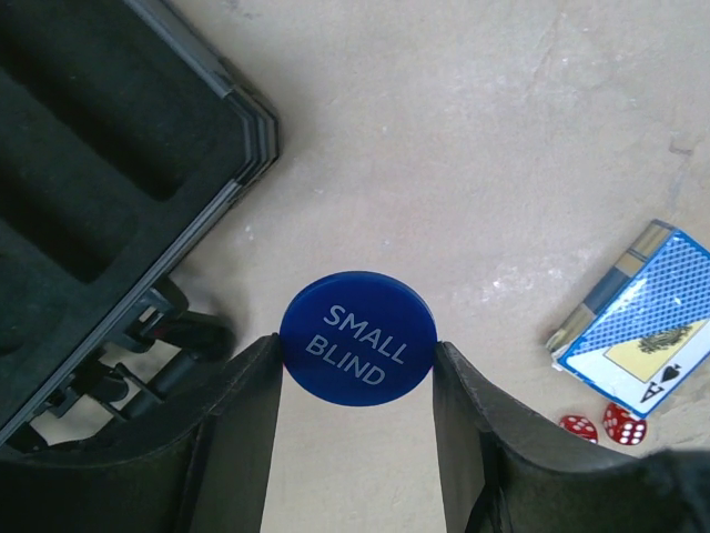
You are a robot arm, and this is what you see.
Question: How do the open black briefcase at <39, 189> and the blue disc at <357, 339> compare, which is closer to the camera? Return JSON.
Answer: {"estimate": "blue disc"}

